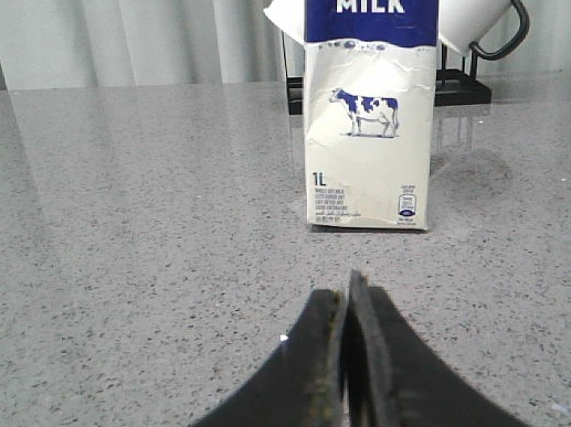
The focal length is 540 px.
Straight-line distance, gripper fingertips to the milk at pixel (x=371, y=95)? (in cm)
20.2
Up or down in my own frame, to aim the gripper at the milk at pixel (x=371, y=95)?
up
